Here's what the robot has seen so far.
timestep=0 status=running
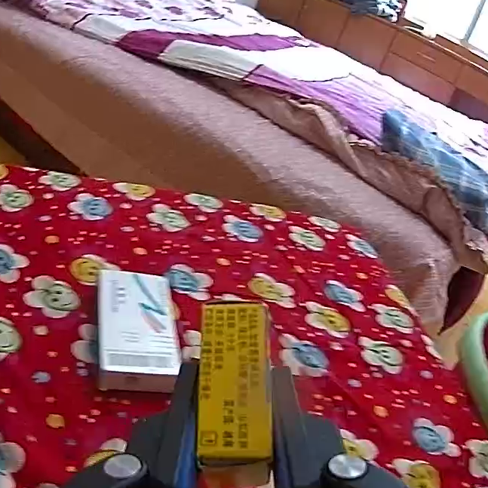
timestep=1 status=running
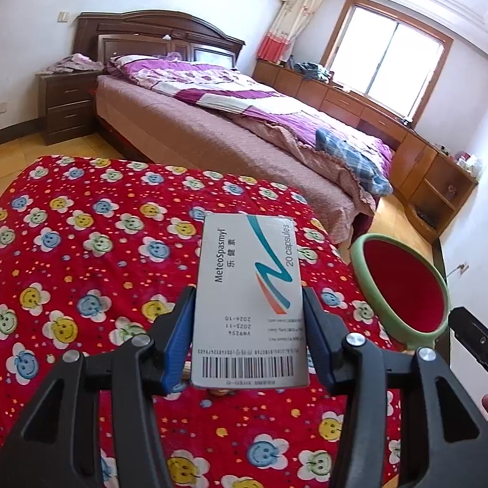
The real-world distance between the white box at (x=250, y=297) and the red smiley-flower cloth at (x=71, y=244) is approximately 0.26 m.
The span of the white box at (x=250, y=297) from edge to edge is 0.05 m.
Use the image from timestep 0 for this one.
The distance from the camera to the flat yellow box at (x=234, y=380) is 0.10 m.
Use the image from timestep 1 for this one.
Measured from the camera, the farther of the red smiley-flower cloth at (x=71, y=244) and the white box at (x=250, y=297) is the red smiley-flower cloth.
